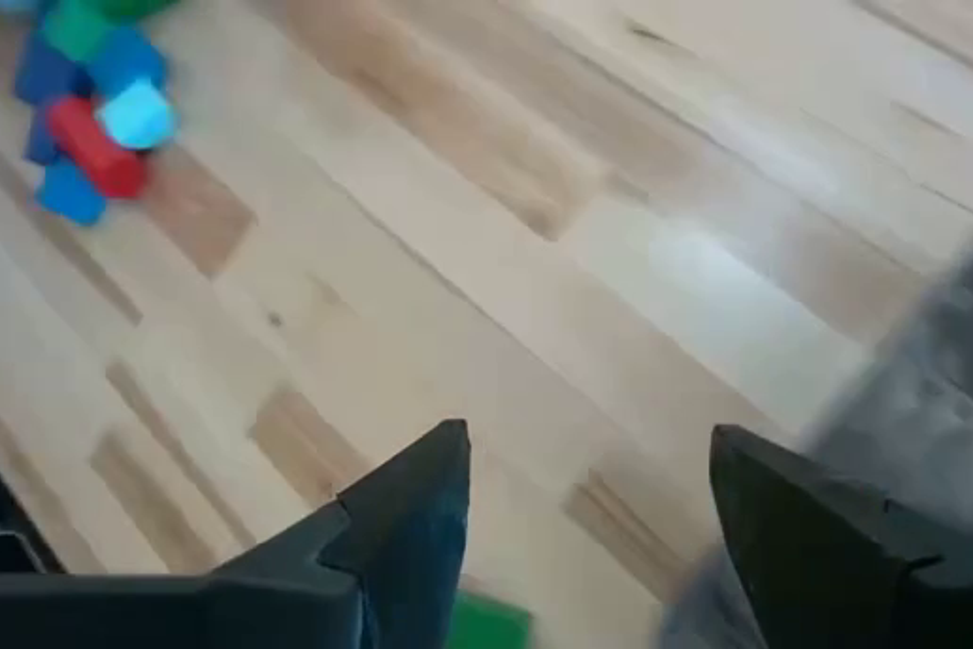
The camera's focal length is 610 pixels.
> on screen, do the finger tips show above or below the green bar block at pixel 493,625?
above
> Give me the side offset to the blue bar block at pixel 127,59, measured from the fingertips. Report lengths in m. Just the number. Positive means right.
-0.250
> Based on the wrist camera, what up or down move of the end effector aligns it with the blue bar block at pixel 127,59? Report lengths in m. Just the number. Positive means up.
+0.087
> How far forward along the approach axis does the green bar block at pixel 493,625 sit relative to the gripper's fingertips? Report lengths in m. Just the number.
0.106
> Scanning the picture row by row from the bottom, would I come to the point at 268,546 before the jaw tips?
yes
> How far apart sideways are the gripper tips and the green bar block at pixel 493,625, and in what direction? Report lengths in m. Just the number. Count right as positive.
-0.029
